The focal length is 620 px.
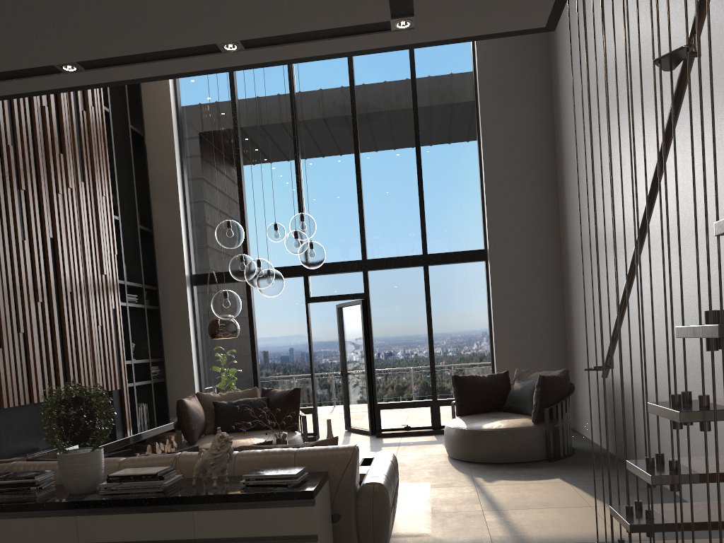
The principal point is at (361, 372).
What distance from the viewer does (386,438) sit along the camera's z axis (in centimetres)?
864

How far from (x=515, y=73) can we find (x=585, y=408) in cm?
451

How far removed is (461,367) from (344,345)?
1874 millimetres

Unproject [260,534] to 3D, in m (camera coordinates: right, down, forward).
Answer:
(-0.46, 0.74, 2.83)

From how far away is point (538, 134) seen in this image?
27.0ft

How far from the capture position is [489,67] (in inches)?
325

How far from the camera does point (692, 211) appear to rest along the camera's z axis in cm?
418

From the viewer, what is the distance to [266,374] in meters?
9.10

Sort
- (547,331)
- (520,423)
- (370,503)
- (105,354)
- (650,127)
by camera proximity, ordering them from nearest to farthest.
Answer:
1. (370,503)
2. (650,127)
3. (520,423)
4. (105,354)
5. (547,331)

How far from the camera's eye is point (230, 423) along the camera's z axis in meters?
7.16

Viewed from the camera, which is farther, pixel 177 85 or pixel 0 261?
pixel 177 85

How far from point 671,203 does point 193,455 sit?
149 inches

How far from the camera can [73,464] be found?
9.88 feet

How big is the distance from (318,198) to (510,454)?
4.72 metres

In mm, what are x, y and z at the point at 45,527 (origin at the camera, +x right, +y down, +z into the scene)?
(-1506, 737, 2945)

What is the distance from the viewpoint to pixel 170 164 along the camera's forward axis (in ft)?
28.9

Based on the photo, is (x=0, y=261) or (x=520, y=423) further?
(x=520, y=423)

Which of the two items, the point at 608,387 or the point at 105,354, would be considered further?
the point at 105,354

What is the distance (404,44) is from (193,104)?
723 centimetres

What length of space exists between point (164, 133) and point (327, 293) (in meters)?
3.23

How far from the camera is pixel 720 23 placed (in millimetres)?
3641

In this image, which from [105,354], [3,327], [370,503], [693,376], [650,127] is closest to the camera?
[370,503]

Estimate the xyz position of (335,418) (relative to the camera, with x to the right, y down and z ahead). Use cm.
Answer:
(-48, 85, 1130)
